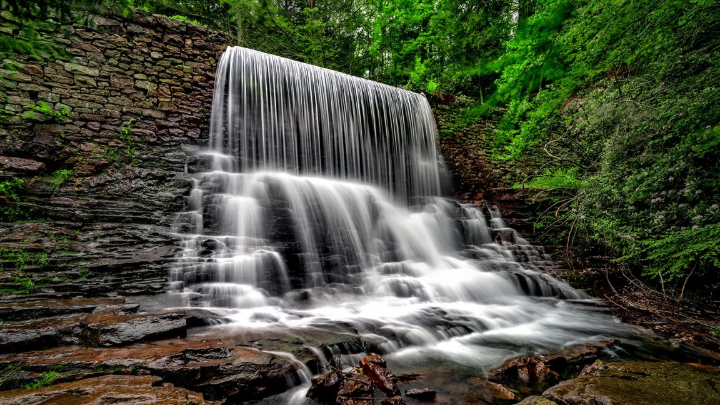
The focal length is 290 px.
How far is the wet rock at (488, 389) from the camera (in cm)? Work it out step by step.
Edges: (465, 399), (518, 399)
Actual size: about 39.5 cm
Apparent size = 518 - 465 = 53 px
Distance from the camera = focal length * actual size / apparent size = 290 * 39.5 / 53 = 216.1 cm
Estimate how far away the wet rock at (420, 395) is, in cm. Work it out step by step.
Edges: (404, 394), (436, 394)
Actual size: about 22.4 cm
Apparent size = 436 - 404 = 32 px
Distance from the camera = focal length * actual size / apparent size = 290 * 22.4 / 32 = 203.0 cm
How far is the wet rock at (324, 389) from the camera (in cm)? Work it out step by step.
Edges: (333, 369), (322, 403)
Actual size: about 24.4 cm
Apparent size = sqrt((333 - 322)^2 + (403 - 369)^2) = 36 px
Distance from the camera = focal length * actual size / apparent size = 290 * 24.4 / 36 = 196.6 cm
